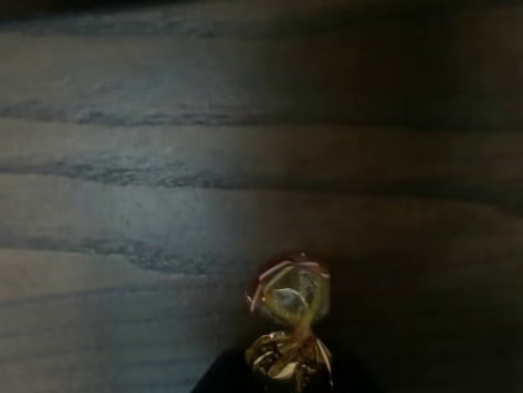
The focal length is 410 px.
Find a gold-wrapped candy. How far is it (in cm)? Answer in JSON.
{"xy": [289, 356], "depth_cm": 8.8}
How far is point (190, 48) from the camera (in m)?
0.08
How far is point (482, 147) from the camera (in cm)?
8.7
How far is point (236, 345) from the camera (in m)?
0.10
